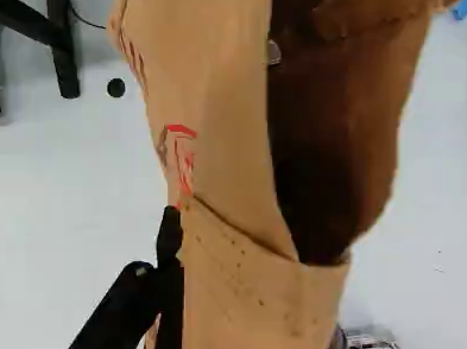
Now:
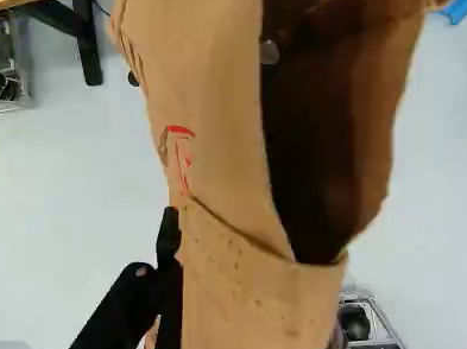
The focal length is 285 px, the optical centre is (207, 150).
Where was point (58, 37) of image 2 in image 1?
[31, 47]
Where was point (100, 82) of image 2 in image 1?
[77, 95]
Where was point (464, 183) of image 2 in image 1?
out of view
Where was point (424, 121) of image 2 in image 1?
[435, 125]
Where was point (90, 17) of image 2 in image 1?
[66, 25]
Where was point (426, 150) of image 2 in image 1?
[439, 157]
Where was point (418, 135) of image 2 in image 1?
[430, 141]
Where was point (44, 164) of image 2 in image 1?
[15, 186]
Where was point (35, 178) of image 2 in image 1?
[4, 203]
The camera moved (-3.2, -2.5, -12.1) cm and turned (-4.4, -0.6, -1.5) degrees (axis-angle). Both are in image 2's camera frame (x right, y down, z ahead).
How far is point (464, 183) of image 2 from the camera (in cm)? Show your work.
Same point in image 1: out of view, so can't triangulate
Depth ~ 101.5 cm
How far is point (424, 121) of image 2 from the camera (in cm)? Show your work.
Same point in image 1: (435, 125)
Lens distortion: small
With the camera's turn undone = (435, 125) rotated by (4.4, 0.6, 1.5) degrees = (443, 109)
Disparity in x = 443 - 424 = 19 px
Pixels from centre = 443 - 207 = 236 px
Depth = (focal length * move right - pixels from centre * move ahead) / disparity = (285 * (-3.2) - 236 * (-12.1)) / 19 = (-912 - (-2855.6)) / 19 = 1943.6 / 19 = 102.3 cm
